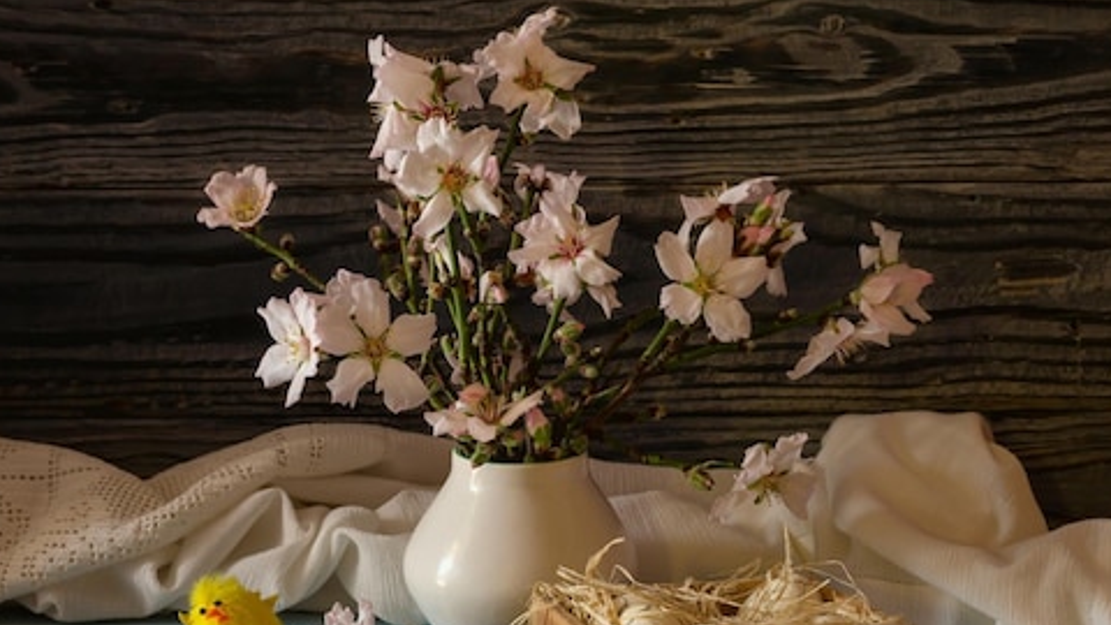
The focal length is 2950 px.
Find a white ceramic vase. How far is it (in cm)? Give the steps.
Location: (505, 547)
Opposite edges: (424, 614), (589, 475)
Size in pixels = √((589 − 424)² + (614 − 475)²) = 216 px
Actual size ≈ 8.7 cm
Depth = focal length × actual size ÷ size in pixels = 2950 × 8.7 ÷ 216 = 118.8 cm
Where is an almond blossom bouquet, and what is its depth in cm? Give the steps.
Location: (533, 267)
Opposite edges: (200, 218), (922, 309)
Size in pixels = √((922 − 200)² + (309 − 218)²) = 728 px
Actual size ≈ 28.3 cm
Depth = focal length × actual size ÷ size in pixels = 2950 × 28.3 ÷ 728 = 114.7 cm
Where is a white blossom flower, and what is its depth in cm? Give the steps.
Location: (568, 248)
Opposite edges: (547, 179), (607, 315)
Size in pixels = √((607 − 547)² + (315 − 179)²) = 149 px
Actual size ≈ 5.7 cm
Depth = focal length × actual size ÷ size in pixels = 2950 × 5.7 ÷ 149 = 112.9 cm
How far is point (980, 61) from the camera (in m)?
1.416
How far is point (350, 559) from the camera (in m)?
1.297
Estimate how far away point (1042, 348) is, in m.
1.442
